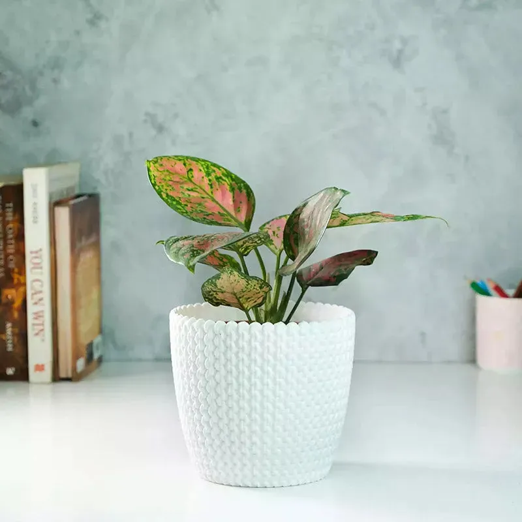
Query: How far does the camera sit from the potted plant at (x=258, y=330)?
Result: The potted plant at (x=258, y=330) sits about 88.5 centimeters away.
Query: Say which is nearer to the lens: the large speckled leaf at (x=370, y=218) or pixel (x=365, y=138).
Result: The large speckled leaf at (x=370, y=218) is the nearer one.
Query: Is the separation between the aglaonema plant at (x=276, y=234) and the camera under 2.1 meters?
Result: Yes.
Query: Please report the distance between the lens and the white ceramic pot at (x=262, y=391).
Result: Approximately 88.8 centimeters.
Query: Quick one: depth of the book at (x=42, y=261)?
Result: 120.3 centimeters.
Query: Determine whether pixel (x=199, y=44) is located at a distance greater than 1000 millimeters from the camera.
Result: Yes.
